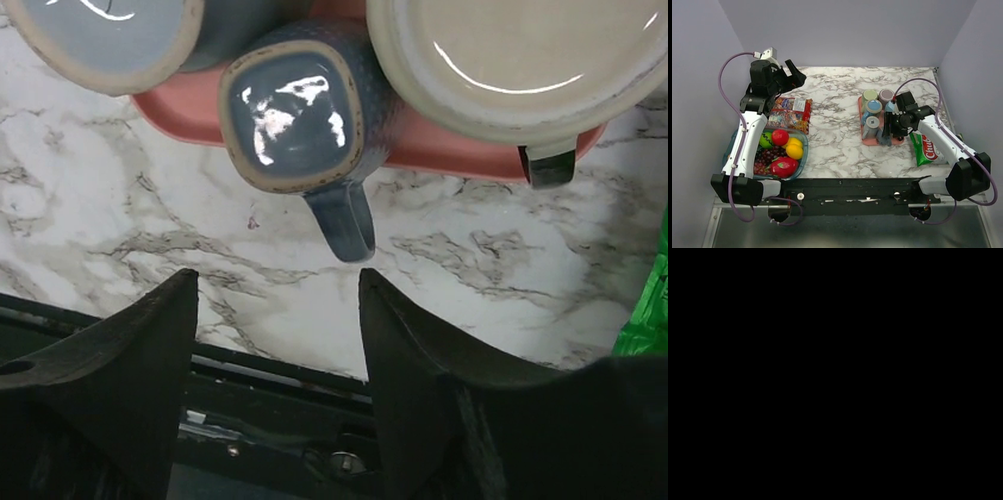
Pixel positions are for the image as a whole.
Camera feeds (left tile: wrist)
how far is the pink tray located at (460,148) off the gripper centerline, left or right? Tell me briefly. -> Something like 8.4 cm to the right.
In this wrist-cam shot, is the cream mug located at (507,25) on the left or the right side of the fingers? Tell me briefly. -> Should be right.
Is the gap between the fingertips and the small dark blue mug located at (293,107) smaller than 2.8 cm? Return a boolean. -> False
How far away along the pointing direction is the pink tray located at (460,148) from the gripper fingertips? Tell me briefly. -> Roughly 8.5 cm ahead of the tips.
